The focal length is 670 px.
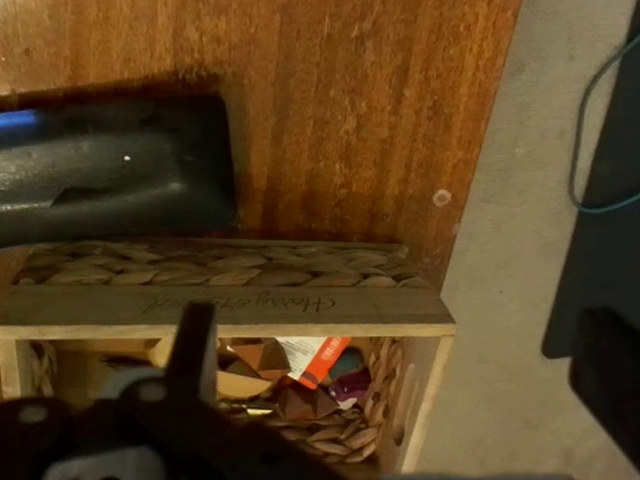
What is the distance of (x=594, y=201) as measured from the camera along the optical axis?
1.58m

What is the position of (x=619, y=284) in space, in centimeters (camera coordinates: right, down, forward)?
(74.0, 11.2, 172.0)

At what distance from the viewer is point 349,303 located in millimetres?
461

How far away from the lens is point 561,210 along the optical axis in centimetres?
157.1

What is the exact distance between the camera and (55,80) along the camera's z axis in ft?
1.43

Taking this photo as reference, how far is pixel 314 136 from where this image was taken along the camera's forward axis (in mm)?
496

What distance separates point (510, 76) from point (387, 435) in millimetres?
1003

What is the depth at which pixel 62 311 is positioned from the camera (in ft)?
1.33

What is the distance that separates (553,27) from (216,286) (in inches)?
44.16

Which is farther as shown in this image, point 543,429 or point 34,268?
point 543,429

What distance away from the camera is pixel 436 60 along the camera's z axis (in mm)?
487

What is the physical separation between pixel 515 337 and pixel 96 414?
68.23 inches

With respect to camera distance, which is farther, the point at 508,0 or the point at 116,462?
the point at 508,0

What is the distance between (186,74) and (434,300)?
23.5cm

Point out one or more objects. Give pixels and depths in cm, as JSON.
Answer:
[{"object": "woven wooden basket", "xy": [261, 314], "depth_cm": 43.4}, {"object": "black tray", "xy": [43, 187], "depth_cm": 45.5}]

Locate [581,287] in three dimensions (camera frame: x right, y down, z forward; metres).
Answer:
(0.642, 0.118, 1.702)

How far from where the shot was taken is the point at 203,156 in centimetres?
45.8

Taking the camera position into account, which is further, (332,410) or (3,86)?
(332,410)
